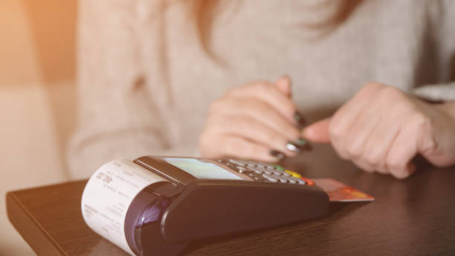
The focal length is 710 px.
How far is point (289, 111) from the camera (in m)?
0.676
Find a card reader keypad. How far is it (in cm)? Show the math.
Pixel: (266, 172)
Edges: (218, 161), (314, 183)
Size in the image = √((314 - 218)² + (183 - 161)²) = 98 px
Actual size ≈ 7.3 cm
Distance = focal length × actual size / size in the image = 710 × 7.3 / 98 = 52.9 cm
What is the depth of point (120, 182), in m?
0.456
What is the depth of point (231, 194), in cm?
46.8
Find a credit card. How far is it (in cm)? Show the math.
Pixel: (341, 191)
Edges: (311, 178), (373, 200)
Size in the image = √((373 - 311)² + (200 - 178)²) = 66 px
Actual size ≈ 5.1 cm
Distance = focal length × actual size / size in the image = 710 × 5.1 / 66 = 54.9 cm
